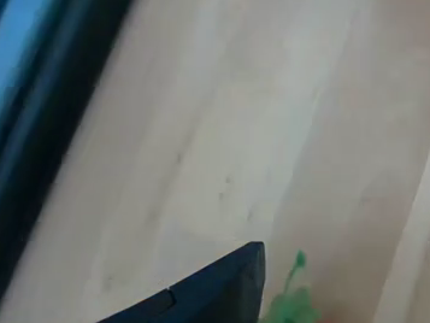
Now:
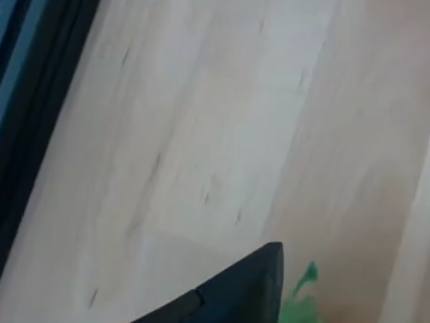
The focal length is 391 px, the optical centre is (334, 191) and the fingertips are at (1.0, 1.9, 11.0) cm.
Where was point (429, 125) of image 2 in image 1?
[429, 140]
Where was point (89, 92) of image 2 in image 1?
[115, 92]
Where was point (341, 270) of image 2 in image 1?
[342, 265]
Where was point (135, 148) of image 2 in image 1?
[156, 147]
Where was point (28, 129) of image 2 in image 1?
[56, 126]
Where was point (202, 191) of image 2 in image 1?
[217, 189]
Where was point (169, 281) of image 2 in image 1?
[179, 270]
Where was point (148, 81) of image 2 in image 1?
[171, 84]
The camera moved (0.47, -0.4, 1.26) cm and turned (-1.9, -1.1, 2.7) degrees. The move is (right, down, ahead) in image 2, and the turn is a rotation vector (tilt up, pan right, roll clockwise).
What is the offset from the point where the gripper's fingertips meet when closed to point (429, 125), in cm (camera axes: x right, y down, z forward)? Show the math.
Same point in image 1: (429, 140)
Lens distortion: small
Without the rotation = (429, 140) rotated by (1.9, 1.1, -2.7) degrees = (435, 122)
Parallax in x = 435 - 429 = 6 px, too small to triangulate
Depth ≈ 13.6 cm
Right of the camera = (x - centre x) · depth / focal length = (429 - 334) · 13.6 / 391 = 3.3 cm
Down from the camera = (y - centre y) · depth / focal length = (125 - 191) · 13.6 / 391 = -2.3 cm
Offset = (right, down, depth) - fingertips = (3.3, -2.3, 13.6) - (1.0, 1.9, 11.0) = (2.3, -4.2, 2.6) cm
Between the fingers? no
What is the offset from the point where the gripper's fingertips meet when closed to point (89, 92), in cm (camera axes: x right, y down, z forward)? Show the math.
Same point in image 1: (115, 92)
Lens distortion: small
Without the rotation = (115, 92) rotated by (1.9, 1.1, -2.7) degrees = (118, 89)
Parallax in x = 118 - 89 = 29 px
Pixels from centre = 118 - 334 = -216 px
Depth = (focal length · move right - pixels from centre · move ahead) / parallax = (391 · 0.47 - (-216) · 1.26) / 29 = (183.77 - (-272.16)) / 29 = 455.93 / 29 = 15.7 cm
Right of the camera ≈ -10.0 cm
Down from the camera ≈ -4.0 cm
Offset = (right, down, depth) - fingertips = (-10.0, -4.0, 15.7) - (1.0, 1.9, 11.0) = (-11.0, -5.9, 4.7) cm
Between the fingers? no
